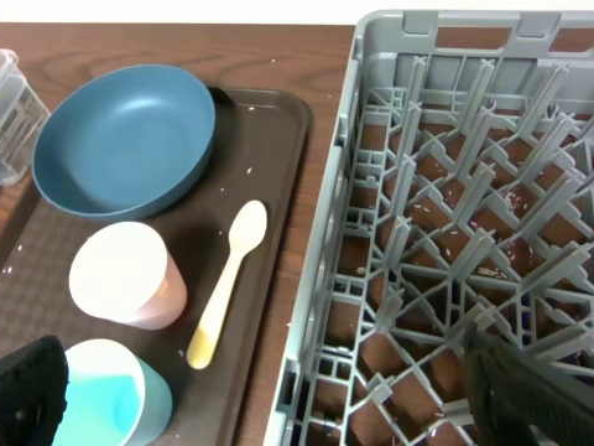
What forward advance puts the fingertips level with the small light blue cup at (118, 413)? Measure in millimetres. No need to be exact.

161 mm

State whether the grey rack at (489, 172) appears left or right of the gripper.

right

Determine if the small light blue cup at (118, 413) is positioned left of the end effector.

yes

The grey rack — how far ahead of the fingertips along the approach axis? Measure in millimetres. No need to be exact.

216 mm

